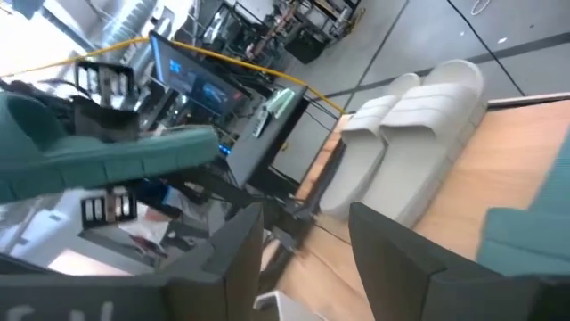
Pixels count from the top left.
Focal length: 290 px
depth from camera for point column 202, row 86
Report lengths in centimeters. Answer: 114
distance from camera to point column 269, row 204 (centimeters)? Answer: 78
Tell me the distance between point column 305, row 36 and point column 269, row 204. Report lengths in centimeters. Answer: 538
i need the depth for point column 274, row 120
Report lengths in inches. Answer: 45
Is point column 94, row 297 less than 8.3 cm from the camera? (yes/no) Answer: yes
